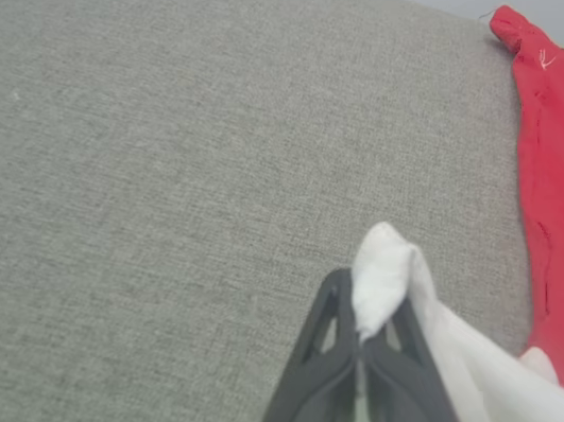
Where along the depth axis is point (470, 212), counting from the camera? 200 mm
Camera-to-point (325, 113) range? 239 mm
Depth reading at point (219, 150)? 214 mm
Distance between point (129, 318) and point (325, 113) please 127 mm
